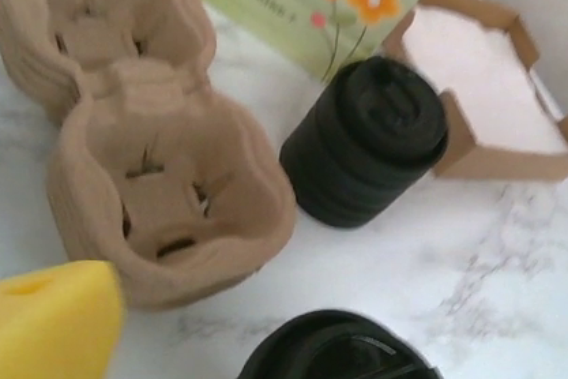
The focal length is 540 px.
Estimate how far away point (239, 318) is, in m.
0.309
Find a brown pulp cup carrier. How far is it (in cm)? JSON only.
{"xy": [169, 187], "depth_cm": 29.2}
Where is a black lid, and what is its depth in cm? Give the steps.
Pixel: (390, 109)
Edge pixels: (342, 72), (438, 147)
Apparent size = sqrt((438 - 342)**2 + (147 - 72)**2) = 122 px
Real size ~ 7.8 cm
Depth = focal length * real size / apparent size = 540 * 7.8 / 122 = 34.5 cm
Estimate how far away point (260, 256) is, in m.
0.256
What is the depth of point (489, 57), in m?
0.614
